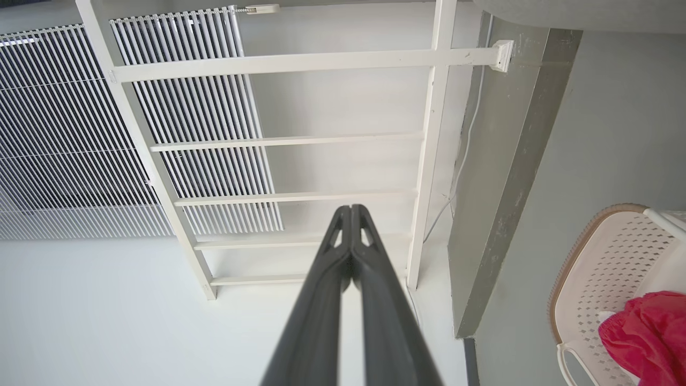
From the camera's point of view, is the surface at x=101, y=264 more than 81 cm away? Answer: Yes.
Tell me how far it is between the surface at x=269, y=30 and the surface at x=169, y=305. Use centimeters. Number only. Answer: 116.0
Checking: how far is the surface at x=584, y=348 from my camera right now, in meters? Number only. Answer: 0.406
